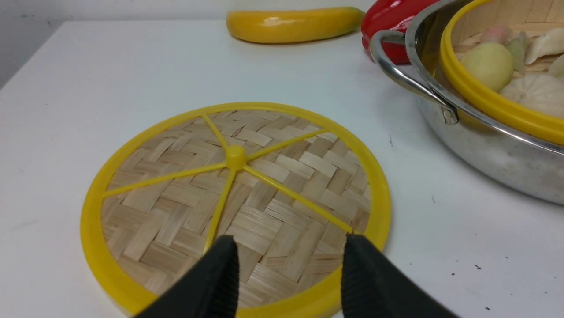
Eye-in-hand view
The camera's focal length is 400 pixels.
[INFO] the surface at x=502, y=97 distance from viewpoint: 0.28 metres
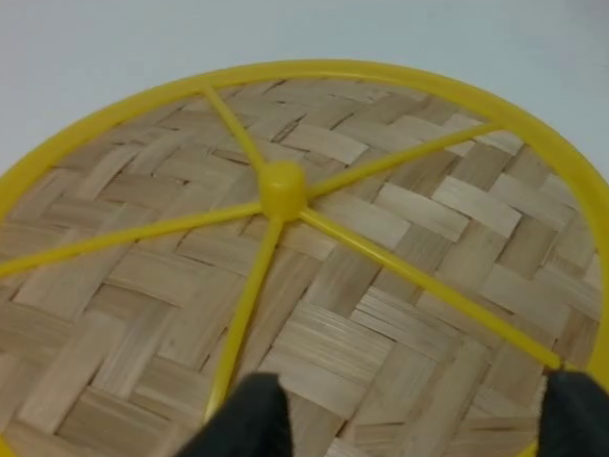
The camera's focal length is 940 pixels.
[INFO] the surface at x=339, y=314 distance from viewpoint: 0.26 metres
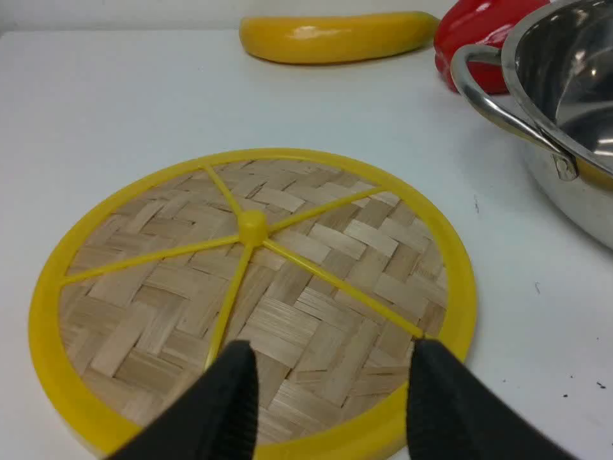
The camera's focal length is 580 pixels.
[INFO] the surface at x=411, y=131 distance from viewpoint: 0.42 metres
